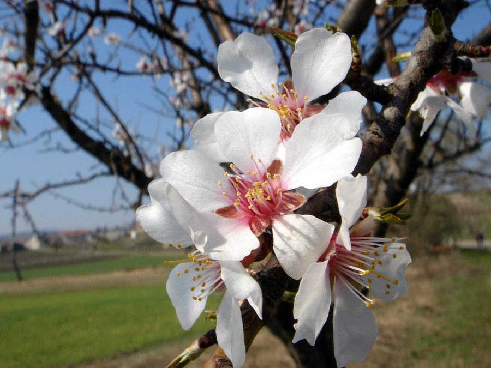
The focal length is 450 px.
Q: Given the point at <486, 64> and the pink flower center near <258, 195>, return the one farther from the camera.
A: point at <486, 64>
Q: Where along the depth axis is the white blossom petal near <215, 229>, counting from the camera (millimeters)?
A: 77
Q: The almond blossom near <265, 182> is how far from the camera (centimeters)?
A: 8.5
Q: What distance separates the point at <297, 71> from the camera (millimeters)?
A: 96
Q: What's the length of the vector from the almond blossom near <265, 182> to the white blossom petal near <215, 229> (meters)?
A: 0.014
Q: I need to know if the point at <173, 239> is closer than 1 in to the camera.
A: no
